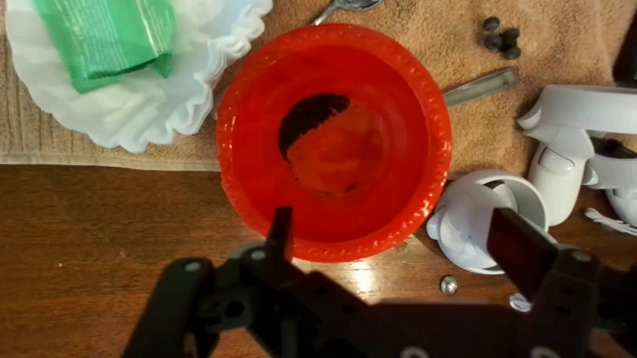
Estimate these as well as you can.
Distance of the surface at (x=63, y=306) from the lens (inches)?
11.0
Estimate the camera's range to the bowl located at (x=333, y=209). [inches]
10.5
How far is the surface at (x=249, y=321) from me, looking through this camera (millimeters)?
115
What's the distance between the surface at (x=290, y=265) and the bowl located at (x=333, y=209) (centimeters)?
15.8
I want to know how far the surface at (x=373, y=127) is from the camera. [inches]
10.9
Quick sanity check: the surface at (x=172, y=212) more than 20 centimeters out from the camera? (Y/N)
Y
